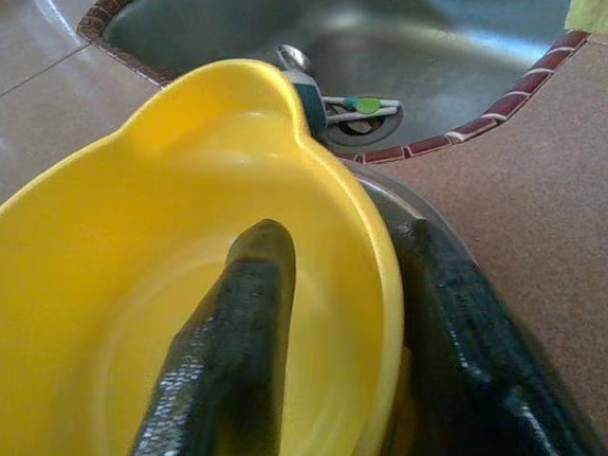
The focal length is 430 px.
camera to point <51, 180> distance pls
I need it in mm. 132 millimetres
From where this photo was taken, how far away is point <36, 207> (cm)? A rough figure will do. 13 centimetres
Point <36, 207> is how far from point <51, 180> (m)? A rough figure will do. 0.01 metres
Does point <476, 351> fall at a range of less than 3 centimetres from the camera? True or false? False
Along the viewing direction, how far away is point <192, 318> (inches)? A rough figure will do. 3 inches
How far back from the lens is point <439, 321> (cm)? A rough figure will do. 7 centimetres
